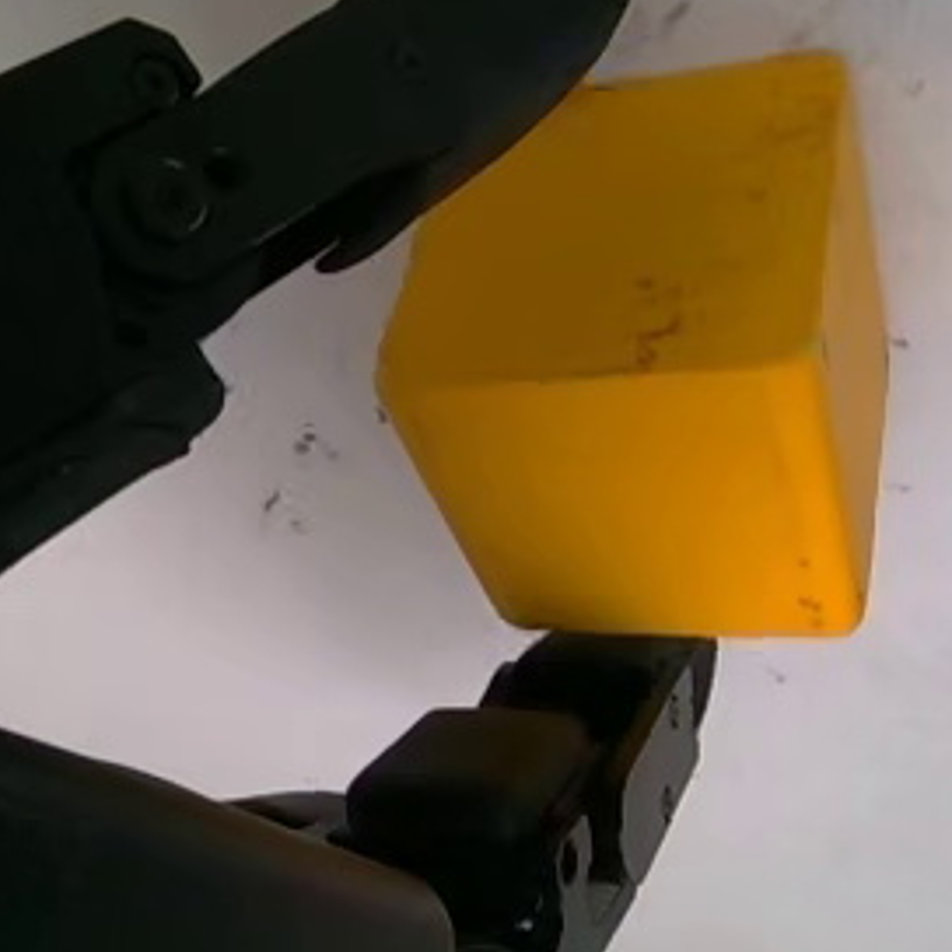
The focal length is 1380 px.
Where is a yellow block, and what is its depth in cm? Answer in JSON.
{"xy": [652, 348], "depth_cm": 13.4}
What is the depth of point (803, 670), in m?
0.26
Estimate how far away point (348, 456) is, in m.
0.24
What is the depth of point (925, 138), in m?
0.15
